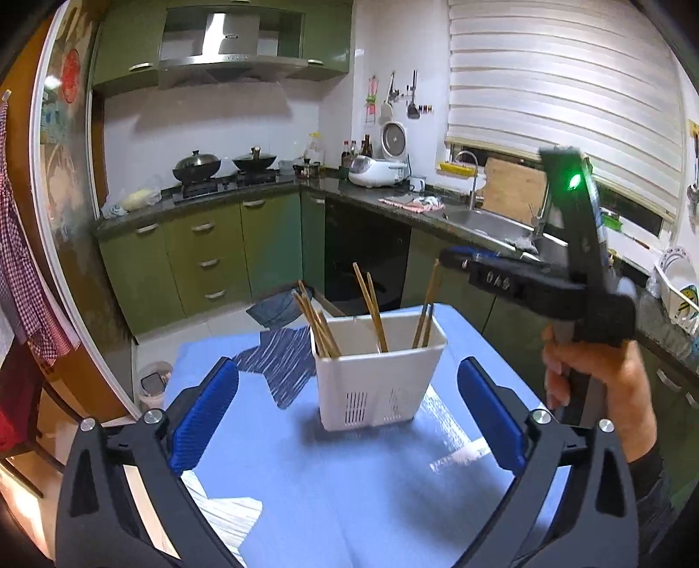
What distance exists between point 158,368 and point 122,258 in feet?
2.06

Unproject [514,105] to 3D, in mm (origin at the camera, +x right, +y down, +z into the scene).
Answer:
(863, -931, 949)

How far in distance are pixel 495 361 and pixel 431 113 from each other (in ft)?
4.76

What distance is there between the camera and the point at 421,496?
247 mm

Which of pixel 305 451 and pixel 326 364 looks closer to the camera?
pixel 326 364

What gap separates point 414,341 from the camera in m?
0.32

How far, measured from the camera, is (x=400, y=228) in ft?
3.48

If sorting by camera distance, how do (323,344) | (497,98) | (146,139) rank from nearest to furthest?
(323,344) < (497,98) < (146,139)

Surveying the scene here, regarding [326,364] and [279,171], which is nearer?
[326,364]

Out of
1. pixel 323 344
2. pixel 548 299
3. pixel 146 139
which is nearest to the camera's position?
pixel 548 299

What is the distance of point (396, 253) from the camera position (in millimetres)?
1122

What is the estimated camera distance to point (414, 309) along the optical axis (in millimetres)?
602

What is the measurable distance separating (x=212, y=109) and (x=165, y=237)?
102.4 centimetres

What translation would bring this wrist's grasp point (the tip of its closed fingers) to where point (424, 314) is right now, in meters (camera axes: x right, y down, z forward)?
(0.093, -0.001, 0.180)

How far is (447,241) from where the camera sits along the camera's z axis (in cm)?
89.6

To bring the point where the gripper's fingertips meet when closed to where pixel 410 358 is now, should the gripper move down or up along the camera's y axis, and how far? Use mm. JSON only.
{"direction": "down", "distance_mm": 39}

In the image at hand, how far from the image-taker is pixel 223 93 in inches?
55.68

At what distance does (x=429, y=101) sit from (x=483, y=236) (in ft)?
3.35

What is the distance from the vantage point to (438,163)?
1.39 meters

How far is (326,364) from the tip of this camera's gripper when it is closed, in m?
0.13

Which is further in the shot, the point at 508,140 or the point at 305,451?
the point at 508,140

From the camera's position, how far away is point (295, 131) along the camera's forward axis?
191.3cm

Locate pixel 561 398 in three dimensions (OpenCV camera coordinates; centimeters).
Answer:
(15.7, 8.2, 13.7)

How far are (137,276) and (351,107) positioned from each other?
179.6cm

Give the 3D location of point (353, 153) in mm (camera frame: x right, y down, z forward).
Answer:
(42, -905, 1676)

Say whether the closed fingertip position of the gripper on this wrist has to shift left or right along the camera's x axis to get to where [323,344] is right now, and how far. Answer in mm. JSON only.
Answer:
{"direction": "left", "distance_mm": 21}

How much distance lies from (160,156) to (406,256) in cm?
173.2
